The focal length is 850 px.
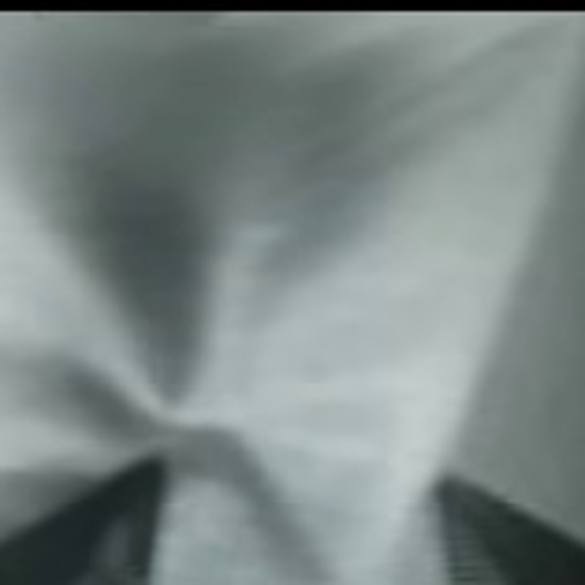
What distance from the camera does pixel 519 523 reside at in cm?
15.7

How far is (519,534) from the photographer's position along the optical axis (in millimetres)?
152

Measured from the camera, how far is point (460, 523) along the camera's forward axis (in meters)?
0.170

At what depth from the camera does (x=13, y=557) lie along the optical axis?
0.443 ft

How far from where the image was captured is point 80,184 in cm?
19.3

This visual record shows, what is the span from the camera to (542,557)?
0.141 meters

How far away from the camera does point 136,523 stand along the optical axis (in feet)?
0.551

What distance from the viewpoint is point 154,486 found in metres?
0.181

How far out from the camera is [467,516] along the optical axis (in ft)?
0.545
